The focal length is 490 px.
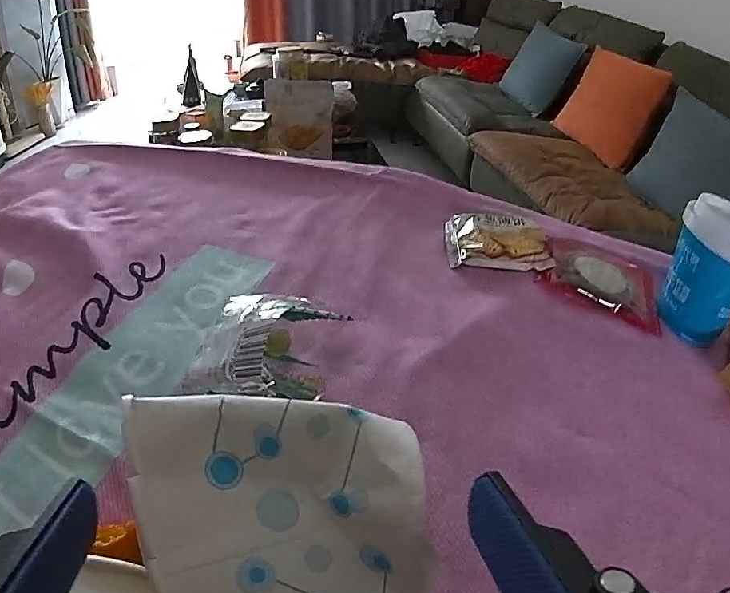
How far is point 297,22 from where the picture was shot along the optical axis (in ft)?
10.733

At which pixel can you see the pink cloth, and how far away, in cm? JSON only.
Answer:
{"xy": [555, 420], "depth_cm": 19.2}

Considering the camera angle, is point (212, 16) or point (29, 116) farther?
point (212, 16)

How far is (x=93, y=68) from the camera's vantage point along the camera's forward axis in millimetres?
3028

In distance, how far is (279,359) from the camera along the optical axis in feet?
0.661

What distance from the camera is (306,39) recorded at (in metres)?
3.349

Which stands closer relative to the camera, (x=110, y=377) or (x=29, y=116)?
(x=110, y=377)

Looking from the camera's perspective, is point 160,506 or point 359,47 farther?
point 359,47

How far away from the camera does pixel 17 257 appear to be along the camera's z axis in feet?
0.832

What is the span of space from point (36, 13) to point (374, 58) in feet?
7.561

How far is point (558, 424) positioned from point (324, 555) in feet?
0.403

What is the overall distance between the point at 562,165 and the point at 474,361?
1373mm

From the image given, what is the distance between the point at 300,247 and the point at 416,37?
279.8 centimetres

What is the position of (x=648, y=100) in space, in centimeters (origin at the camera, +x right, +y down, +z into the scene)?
(98.7, -68.0, 137.3)

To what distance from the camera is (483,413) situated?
0.191 metres

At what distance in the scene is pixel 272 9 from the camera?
10.364 ft

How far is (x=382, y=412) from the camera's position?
0.187 m

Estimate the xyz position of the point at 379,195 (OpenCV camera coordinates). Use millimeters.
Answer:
(11, -69, 331)

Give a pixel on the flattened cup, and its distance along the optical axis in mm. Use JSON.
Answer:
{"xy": [291, 540], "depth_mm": 108}
